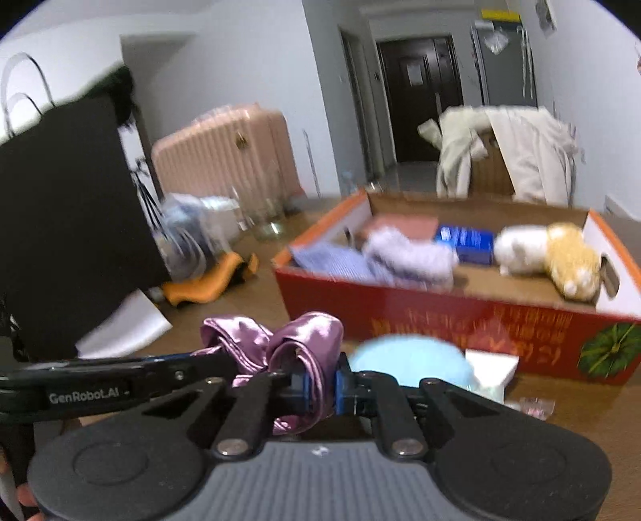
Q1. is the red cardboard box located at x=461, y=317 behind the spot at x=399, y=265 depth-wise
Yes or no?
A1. no

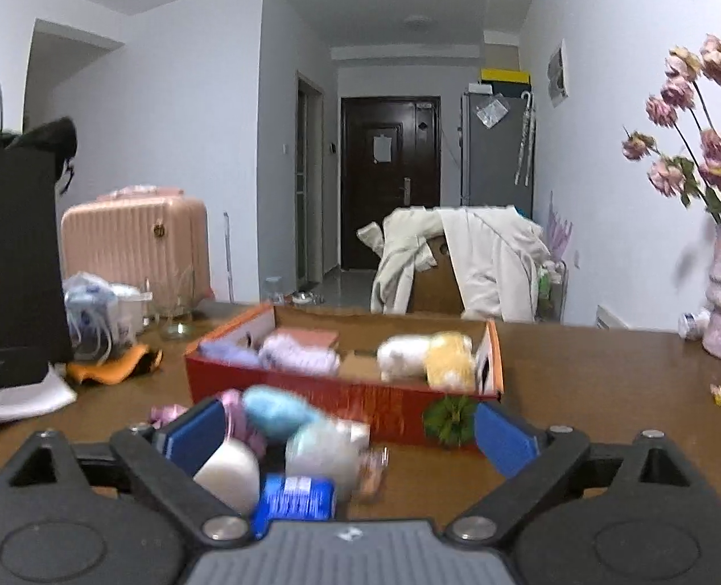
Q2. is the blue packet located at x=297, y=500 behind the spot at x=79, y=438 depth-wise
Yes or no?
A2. no

